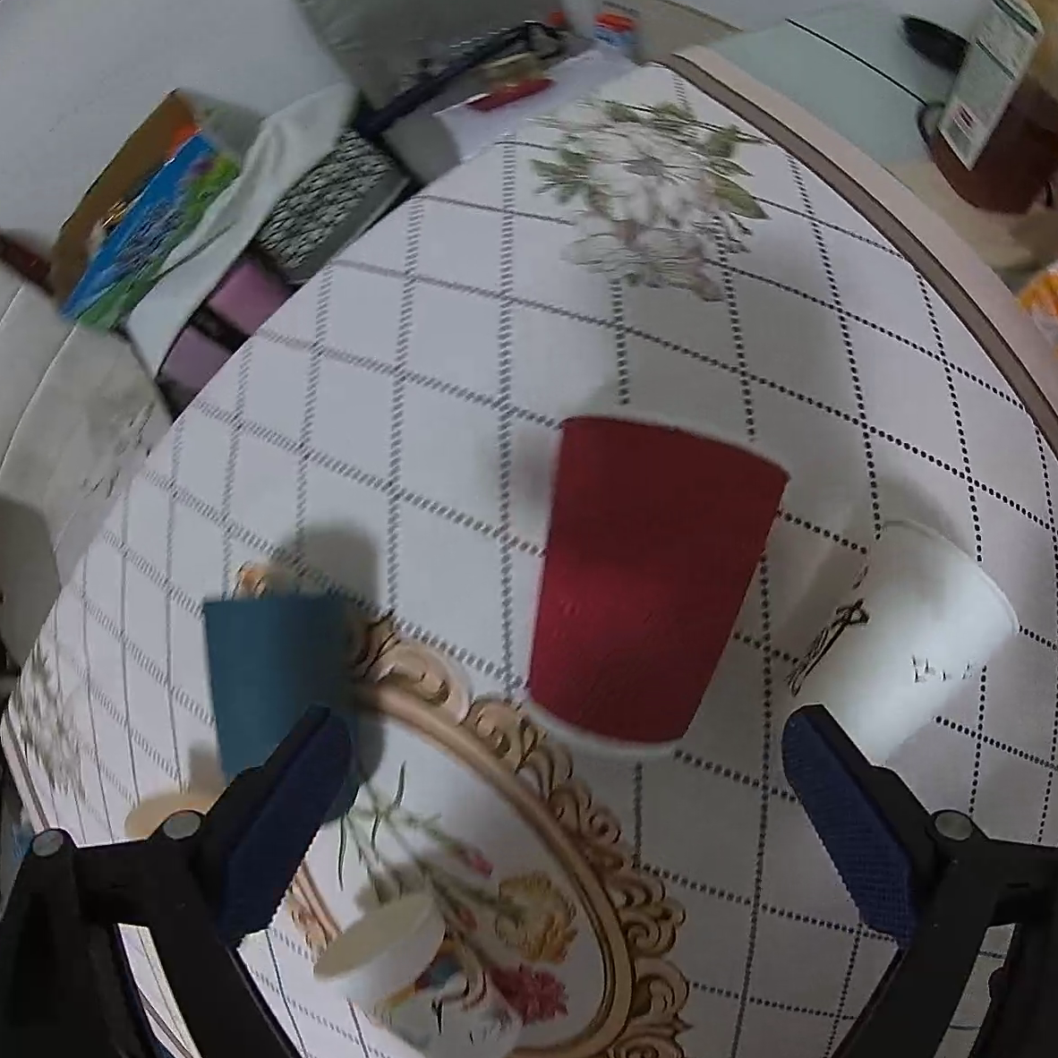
Query: Suppose someone at the camera is told the teal cup at (274, 668) is leftward of the red cup at (650, 587). Were they told the truth?
Result: yes
Query: Which half of the picture (right or left) would you mask so that the teal cup at (274, 668) stays visible?
Result: right
Query: Seen from the camera, does reaching the white cup at (918, 641) from its left put the hand between the flowered cup at (417, 990) and the white cup at (918, 641)?
Result: yes
Query: A sideways reach starts at the red cup at (650, 587) and ends at the white cup at (918, 641). Which image direction is that, left or right?
Result: right
